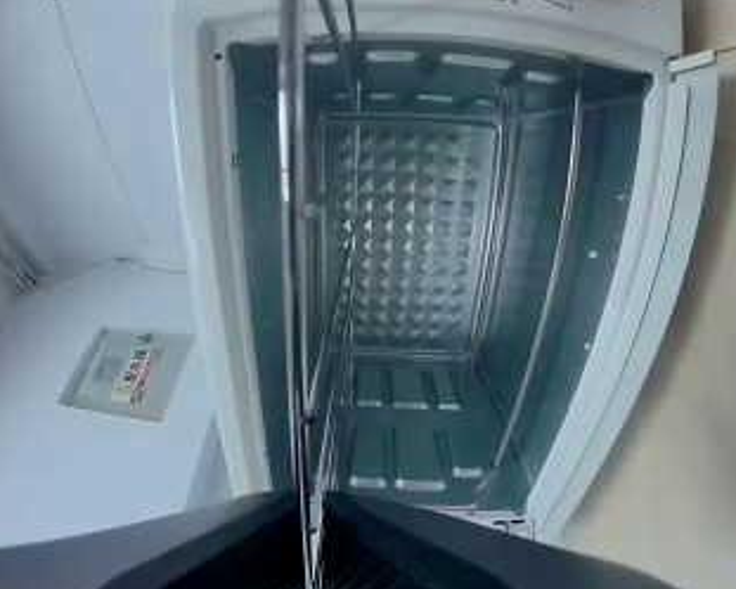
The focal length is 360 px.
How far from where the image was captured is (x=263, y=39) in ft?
0.477

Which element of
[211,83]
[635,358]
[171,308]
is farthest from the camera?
[171,308]

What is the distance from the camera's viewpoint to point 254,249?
0.670 feet

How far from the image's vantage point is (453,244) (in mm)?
421

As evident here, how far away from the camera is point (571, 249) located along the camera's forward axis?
0.238 metres

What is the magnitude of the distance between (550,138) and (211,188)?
0.939 feet

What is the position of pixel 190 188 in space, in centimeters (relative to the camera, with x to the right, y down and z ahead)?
(-8.6, -5.4, 16.0)

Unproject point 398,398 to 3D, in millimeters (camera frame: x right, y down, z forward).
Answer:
(36, 118, 397)

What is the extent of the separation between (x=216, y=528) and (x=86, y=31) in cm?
179.0

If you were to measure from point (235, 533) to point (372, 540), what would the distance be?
0.104ft

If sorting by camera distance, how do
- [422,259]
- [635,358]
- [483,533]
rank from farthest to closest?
[422,259] → [635,358] → [483,533]

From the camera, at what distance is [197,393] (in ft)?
4.124

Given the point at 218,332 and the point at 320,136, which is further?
the point at 320,136

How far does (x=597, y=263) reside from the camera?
22.0cm

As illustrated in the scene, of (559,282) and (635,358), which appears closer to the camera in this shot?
(635,358)

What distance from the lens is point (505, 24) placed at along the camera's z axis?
0.451 ft

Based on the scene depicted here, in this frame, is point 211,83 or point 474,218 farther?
point 474,218

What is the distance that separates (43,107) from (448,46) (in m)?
1.962

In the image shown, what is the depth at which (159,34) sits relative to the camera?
104.7 centimetres

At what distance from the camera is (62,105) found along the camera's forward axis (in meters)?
1.179

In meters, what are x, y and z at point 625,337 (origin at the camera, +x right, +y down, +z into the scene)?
(0.143, 0.021, 0.178)

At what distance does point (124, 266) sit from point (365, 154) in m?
2.023

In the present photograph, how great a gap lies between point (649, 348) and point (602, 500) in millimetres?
124
